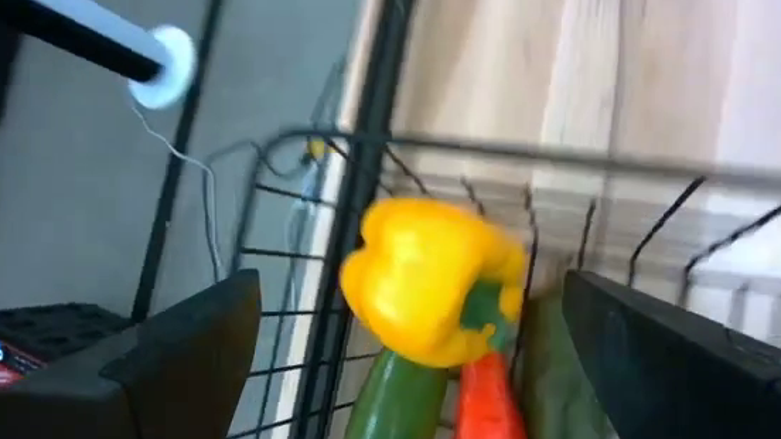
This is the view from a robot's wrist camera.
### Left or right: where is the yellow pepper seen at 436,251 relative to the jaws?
Pretty sure it's right.

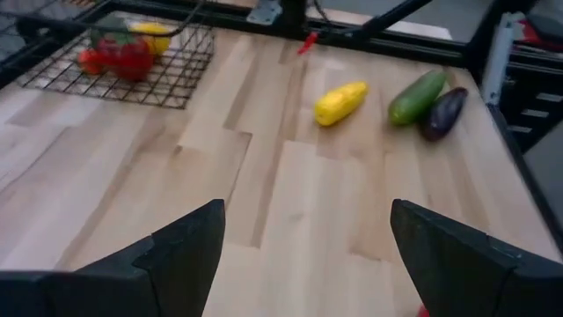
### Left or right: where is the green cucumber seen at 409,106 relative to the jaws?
Pretty sure it's right.

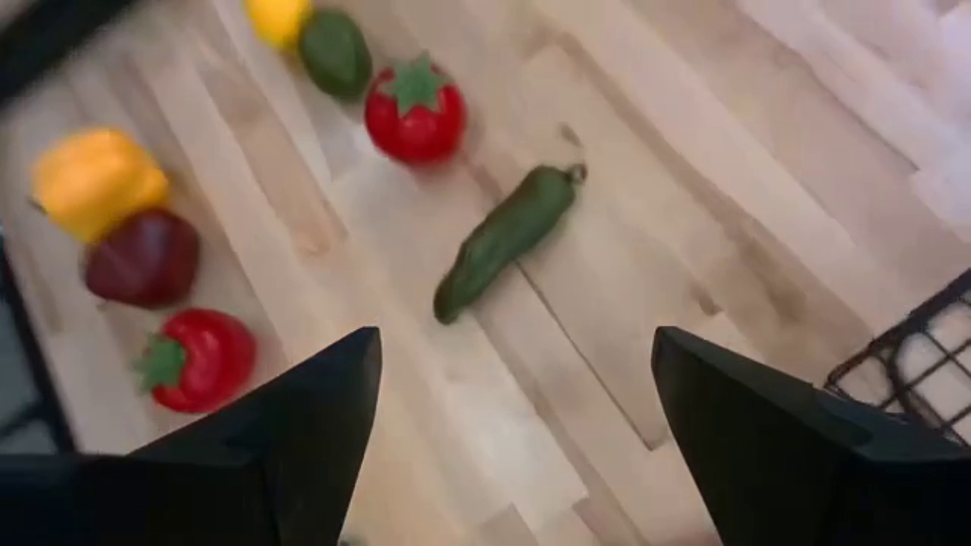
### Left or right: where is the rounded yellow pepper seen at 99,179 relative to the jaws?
Pretty sure it's left.

